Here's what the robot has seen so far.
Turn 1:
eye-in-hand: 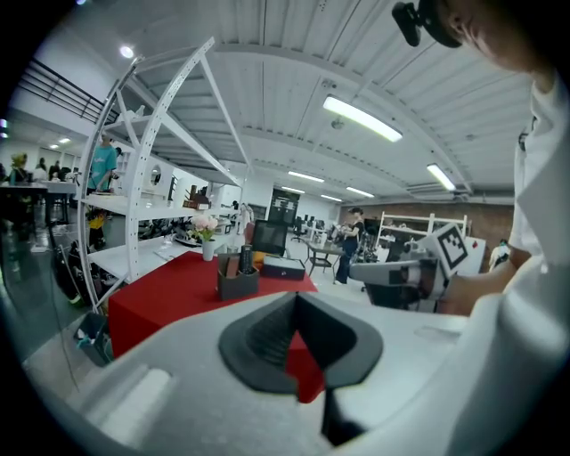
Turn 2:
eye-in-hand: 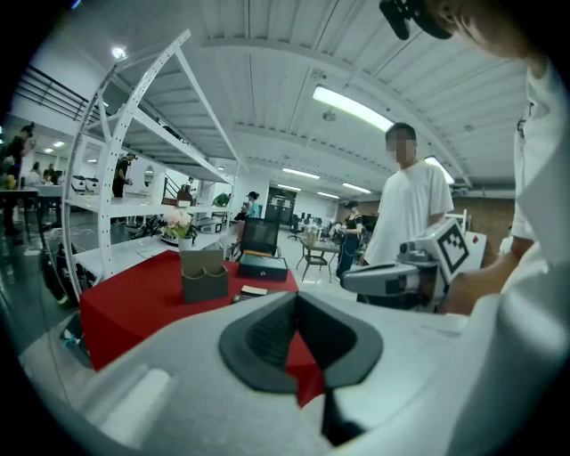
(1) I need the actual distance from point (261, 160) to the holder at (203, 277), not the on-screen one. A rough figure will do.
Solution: 4.8m
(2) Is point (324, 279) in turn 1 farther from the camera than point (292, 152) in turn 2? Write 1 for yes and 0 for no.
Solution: 0
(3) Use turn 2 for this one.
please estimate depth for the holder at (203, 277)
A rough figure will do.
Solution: 0.4m
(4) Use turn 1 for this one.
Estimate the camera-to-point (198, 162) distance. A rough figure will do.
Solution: 1.0m
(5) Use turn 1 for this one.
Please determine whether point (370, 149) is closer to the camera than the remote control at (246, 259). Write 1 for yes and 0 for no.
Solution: 0
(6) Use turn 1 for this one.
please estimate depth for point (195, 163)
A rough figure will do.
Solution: 1.1m
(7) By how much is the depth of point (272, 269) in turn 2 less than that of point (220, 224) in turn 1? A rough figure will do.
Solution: 1.2m
